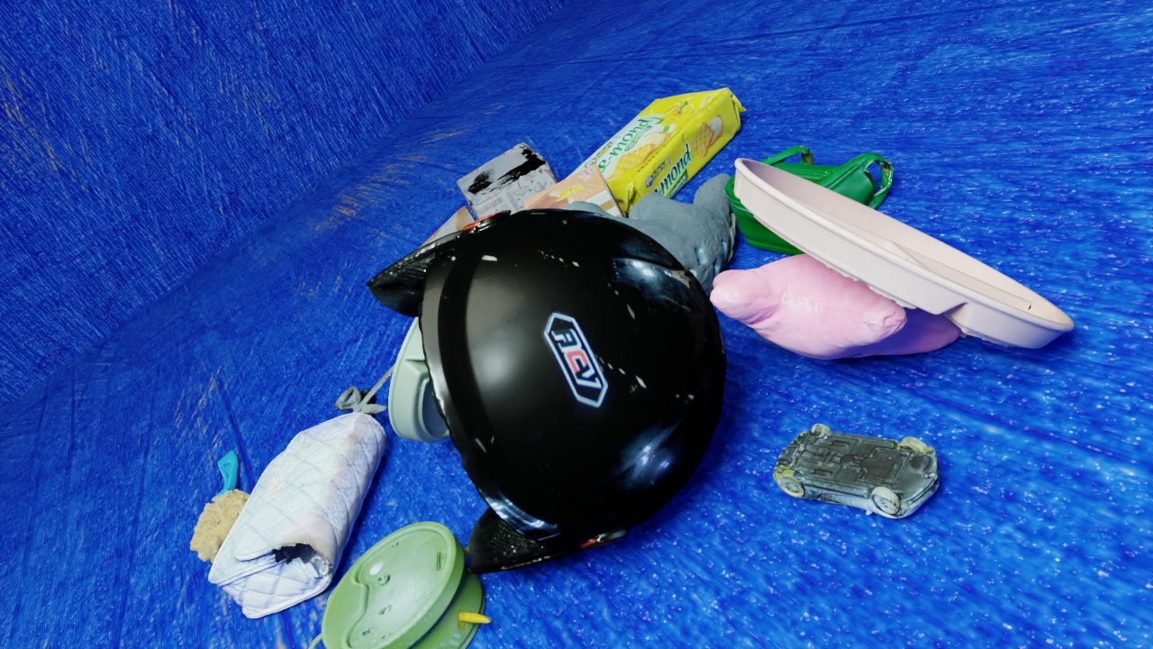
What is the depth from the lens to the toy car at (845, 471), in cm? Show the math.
Edges: (777, 461), (939, 484)
Real size parallel to the image plane ≈ 10.0 cm
Size in the image = √((939 - 777)² + (484 - 461)²) = 164 px
Focal length ≈ 830 px
Depth = focal length × real size / size in the image = 830 × 10.0 / 164 = 50.6 cm
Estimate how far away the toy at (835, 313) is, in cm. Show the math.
Edges: (710, 297), (960, 335)
Real size parallel to the image plane ≈ 17.5 cm
Size in the image = √((960 - 710)² + (335 - 297)²) = 253 px
Depth = focal length × real size / size in the image = 830 × 17.5 / 253 = 57.4 cm
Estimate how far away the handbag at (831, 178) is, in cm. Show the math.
Edges: (746, 241), (889, 161)
Real size parallel to the image plane ≈ 15.6 cm
Size in the image = √((889 - 746)² + (241 - 161)²) = 164 px
Depth = focal length × real size / size in the image = 830 × 15.6 / 164 = 79.0 cm
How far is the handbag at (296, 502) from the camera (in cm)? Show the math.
Edges: (364, 413), (248, 617)
Real size parallel to the image plane ≈ 22.8 cm
Size in the image = √((364 - 248)² + (617 - 413)²) = 235 px
Depth = focal length × real size / size in the image = 830 × 22.8 / 235 = 80.5 cm
